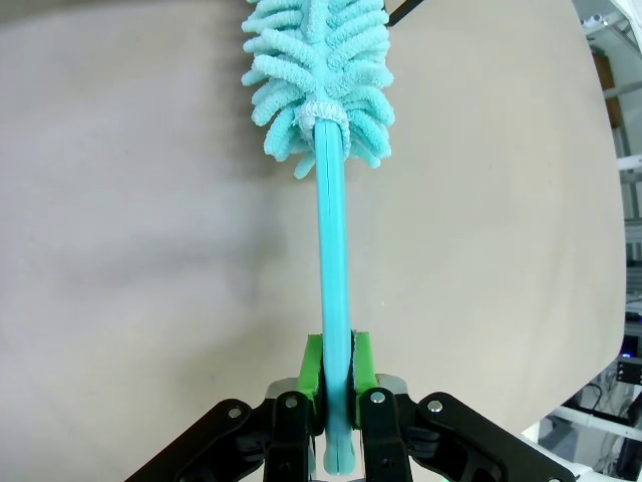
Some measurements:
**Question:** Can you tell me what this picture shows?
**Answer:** A black gripper with green fingertips holds a turquoise microfiber duster over a plain beige surface, with some cluttered equipment visible at the right edge.

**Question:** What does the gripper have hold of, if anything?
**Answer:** The gripper is holding the handle of a light blue fluffy duster.

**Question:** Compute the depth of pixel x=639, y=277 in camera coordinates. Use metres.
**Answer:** Depth: 1.313 metres.

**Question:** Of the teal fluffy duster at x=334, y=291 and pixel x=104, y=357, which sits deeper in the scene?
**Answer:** The farther one is pixel x=104, y=357.

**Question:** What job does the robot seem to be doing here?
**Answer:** Dusting or wiping a surface

